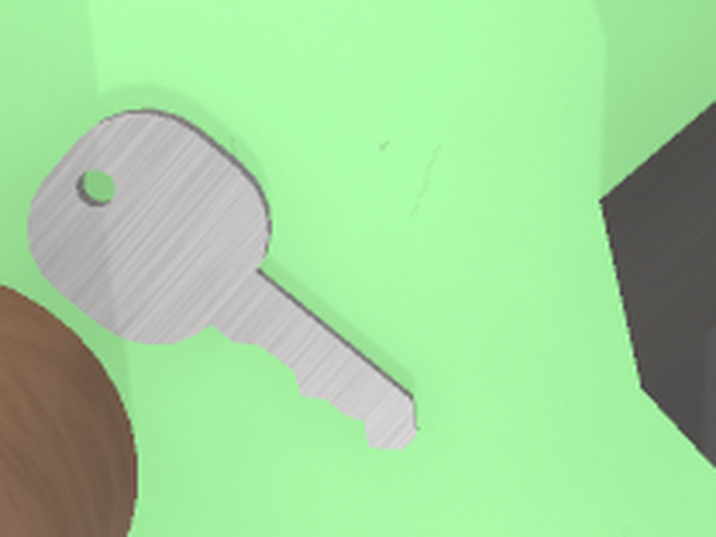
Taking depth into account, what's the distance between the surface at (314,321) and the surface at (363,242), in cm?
roughly 1.0 cm
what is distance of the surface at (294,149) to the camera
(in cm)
roughly 18.0 cm
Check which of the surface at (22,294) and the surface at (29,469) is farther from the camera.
the surface at (22,294)
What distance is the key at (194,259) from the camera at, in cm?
roughly 18.1 cm
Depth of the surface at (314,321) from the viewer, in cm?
roughly 18.2 cm
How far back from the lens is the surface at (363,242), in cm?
roughly 18.1 cm
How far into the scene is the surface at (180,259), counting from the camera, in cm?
roughly 18.1 cm
